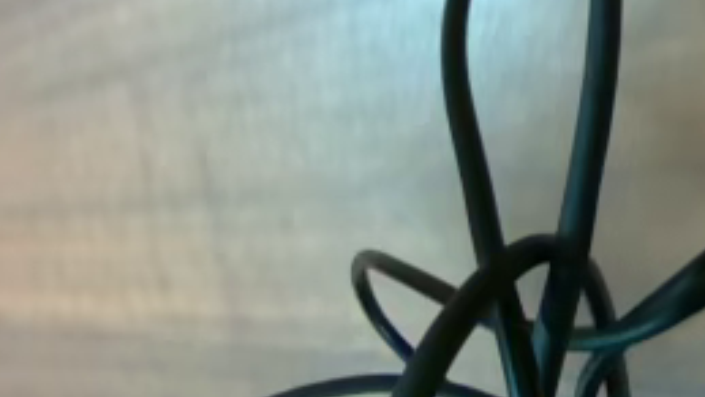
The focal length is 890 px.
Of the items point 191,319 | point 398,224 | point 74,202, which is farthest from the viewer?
point 74,202

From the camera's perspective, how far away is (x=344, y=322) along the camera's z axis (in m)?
0.309

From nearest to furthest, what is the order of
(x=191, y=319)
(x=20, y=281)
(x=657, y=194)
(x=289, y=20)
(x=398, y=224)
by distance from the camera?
1. (x=657, y=194)
2. (x=398, y=224)
3. (x=289, y=20)
4. (x=191, y=319)
5. (x=20, y=281)

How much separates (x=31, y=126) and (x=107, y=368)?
11.4cm

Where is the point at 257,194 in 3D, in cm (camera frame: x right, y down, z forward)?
(-3.2, -0.2, 33.0)

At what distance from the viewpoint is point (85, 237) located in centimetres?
41.7

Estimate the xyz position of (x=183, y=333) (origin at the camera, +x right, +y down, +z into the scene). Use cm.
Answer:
(-6.3, 5.2, 37.6)

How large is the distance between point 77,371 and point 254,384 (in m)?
0.126

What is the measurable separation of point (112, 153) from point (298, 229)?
0.366 feet

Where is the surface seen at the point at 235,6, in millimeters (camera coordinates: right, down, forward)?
(-39, -68, 322)

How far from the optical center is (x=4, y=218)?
0.469 metres

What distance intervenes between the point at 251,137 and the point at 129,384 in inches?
5.61

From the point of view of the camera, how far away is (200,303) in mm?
365

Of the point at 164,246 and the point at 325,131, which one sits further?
the point at 164,246

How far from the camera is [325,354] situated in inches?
12.53

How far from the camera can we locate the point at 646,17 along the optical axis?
8.27 inches

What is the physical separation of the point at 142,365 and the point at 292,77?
0.159 meters

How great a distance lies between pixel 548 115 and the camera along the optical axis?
0.236 meters

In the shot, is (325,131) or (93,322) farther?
(93,322)

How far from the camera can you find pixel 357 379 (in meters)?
0.306

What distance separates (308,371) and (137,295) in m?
0.103

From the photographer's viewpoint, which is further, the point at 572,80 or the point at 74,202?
the point at 74,202

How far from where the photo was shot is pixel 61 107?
1.361 feet
